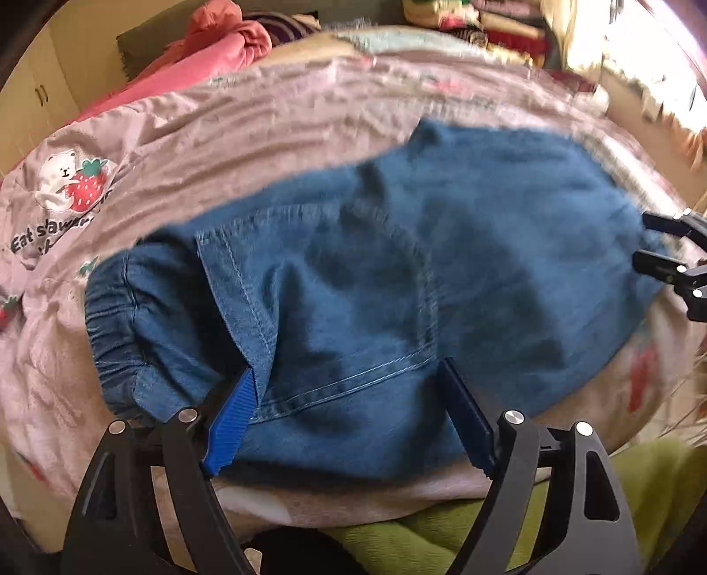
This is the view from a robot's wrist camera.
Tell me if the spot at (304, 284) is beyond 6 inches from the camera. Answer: No
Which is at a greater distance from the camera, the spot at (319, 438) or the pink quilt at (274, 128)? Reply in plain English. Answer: Farther: the pink quilt at (274, 128)
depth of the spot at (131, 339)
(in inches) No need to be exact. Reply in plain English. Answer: Around 4 inches.
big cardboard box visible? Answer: No
